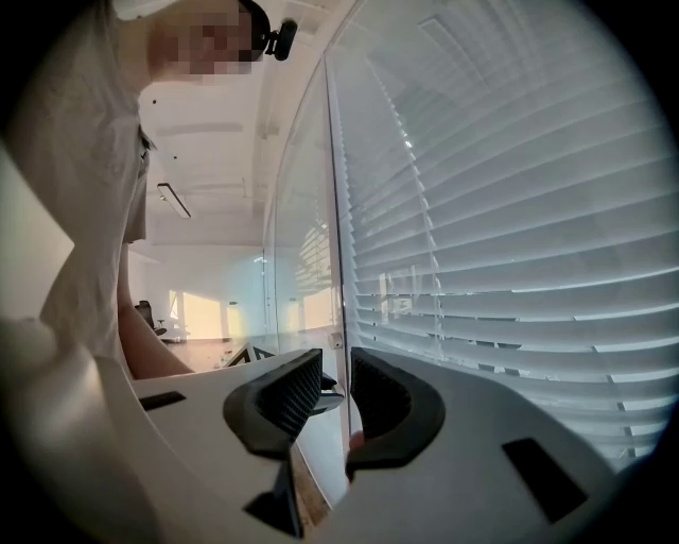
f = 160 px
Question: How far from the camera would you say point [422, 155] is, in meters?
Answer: 0.139 m or so.

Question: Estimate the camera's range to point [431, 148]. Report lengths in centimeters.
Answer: Looks like 12.8 cm.

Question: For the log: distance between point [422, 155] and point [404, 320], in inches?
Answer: It comes to 7.3 in.

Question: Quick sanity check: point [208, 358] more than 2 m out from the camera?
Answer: Yep.

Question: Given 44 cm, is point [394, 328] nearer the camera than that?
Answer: Yep.

